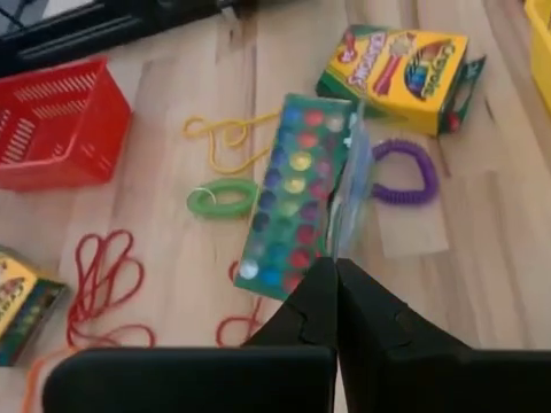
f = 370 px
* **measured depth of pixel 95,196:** 36.1 cm
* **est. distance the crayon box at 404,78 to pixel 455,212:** 10.4 cm
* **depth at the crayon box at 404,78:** 26.3 cm
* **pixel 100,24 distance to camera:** 47.4 cm
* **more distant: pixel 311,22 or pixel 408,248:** Pixel 311,22
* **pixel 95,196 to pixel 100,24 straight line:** 24.7 cm
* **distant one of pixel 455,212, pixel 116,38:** Pixel 116,38
